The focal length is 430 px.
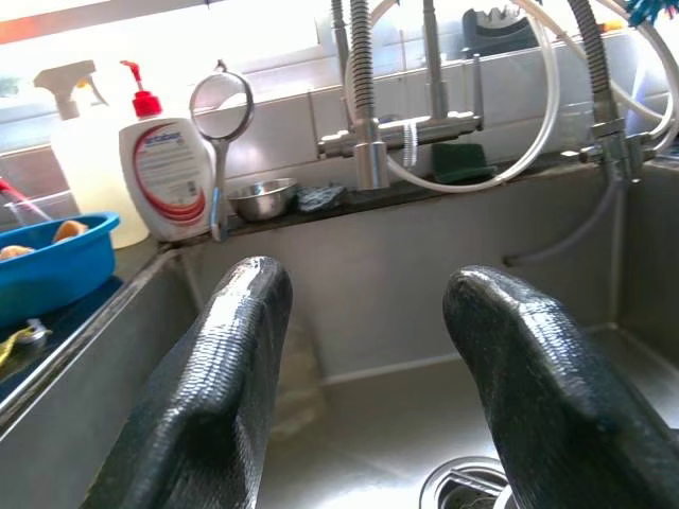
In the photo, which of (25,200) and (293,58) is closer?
(25,200)

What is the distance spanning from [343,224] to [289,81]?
0.746ft

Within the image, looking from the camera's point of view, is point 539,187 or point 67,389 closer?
point 67,389

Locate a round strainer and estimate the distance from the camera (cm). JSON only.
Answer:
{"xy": [223, 106], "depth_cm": 49.3}

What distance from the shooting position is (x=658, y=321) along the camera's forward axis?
481mm

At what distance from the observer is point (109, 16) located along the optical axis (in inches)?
19.08

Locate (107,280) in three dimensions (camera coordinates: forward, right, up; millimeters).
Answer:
(396, -225, -27)

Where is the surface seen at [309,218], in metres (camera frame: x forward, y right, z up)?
(0.483, -0.042, 0.038)

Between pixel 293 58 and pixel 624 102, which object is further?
pixel 293 58

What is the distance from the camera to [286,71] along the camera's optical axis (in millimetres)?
577

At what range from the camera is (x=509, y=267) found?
0.529 m

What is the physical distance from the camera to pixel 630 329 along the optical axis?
0.529 m

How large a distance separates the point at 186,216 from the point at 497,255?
373mm

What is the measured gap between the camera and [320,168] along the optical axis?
525 millimetres

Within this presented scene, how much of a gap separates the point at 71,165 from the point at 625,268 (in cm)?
66.8

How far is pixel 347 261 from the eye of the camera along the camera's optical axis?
0.512 meters

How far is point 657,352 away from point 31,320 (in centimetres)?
63.1

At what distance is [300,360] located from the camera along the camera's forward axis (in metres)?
0.491
